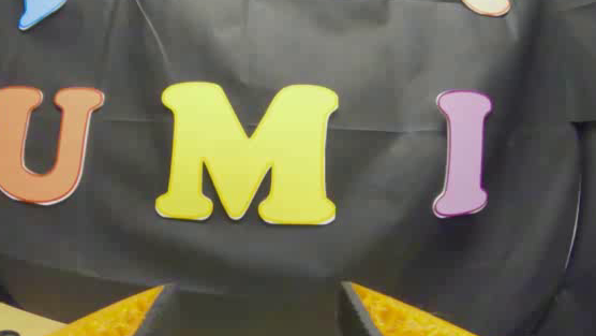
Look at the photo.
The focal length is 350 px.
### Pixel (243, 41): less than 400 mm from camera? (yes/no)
no

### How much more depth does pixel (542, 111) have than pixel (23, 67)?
Around 129 mm deeper.

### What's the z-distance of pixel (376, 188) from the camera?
Estimated at 686 mm.

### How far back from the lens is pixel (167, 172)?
About 643 mm from the camera.

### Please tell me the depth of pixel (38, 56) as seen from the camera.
Its depth is about 629 mm.

